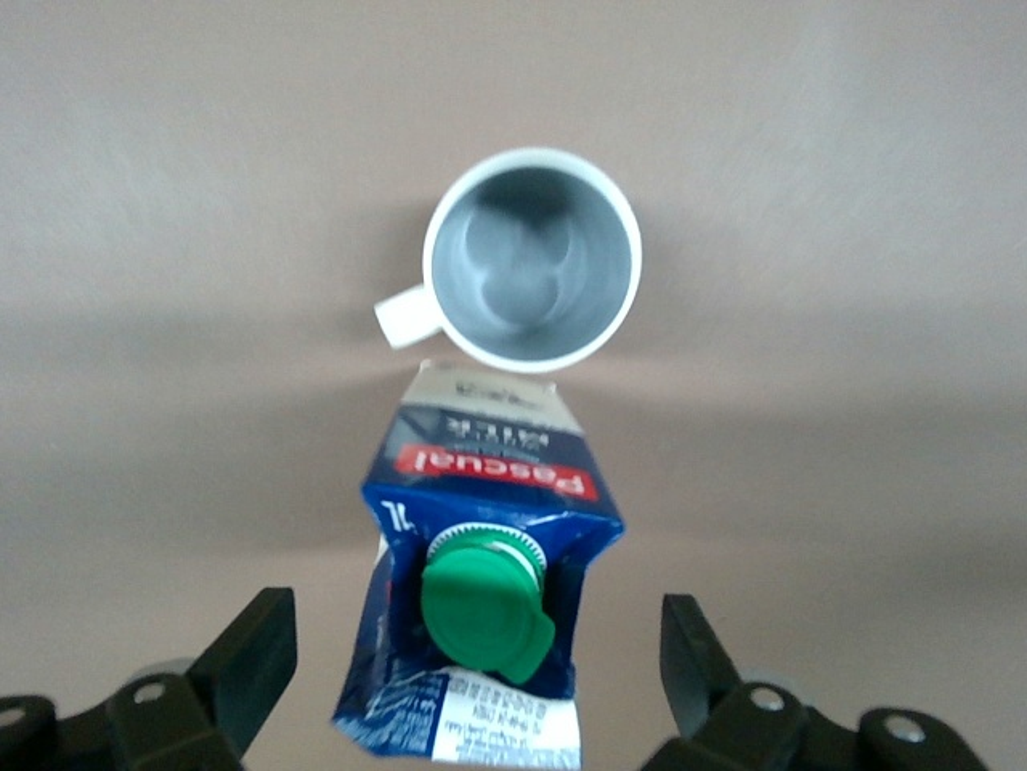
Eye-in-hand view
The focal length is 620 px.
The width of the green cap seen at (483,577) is 30 millimetres.
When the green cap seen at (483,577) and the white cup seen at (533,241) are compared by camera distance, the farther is the white cup.
